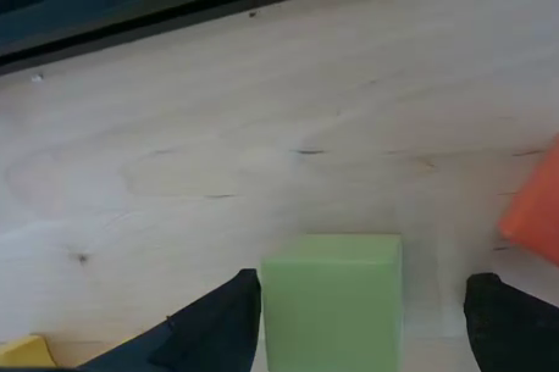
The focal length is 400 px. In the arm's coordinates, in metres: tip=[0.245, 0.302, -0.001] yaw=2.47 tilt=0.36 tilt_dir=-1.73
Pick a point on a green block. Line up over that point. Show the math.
Green block: pixel (332, 276)
Where the gripper would land: (356, 292)
Offset right in the picture: about -0.003 m
Offset up in the picture: about 0.008 m
Picture right, in the arm's axes = (cos(yaw), sin(yaw)) = (cos(2.47), sin(2.47)) = (-0.783, 0.622)
Picture up, in the arm's axes = (-sin(yaw), cos(yaw)) = (-0.622, -0.783)
Move = offset right * picture right + offset up * picture up = -0.003 * (-0.783, 0.622) + 0.008 * (-0.622, -0.783) = (-0.003, -0.008) m
Target = tip + move = (0.245, 0.302) + (-0.003, -0.008) = (0.242, 0.294) m
Distance to move = sqrt((-0.003)^2 + (-0.008)^2) = 0.009 m
Lined up before moving (within 0.02 m)? 0.009 < 0.02, so yes
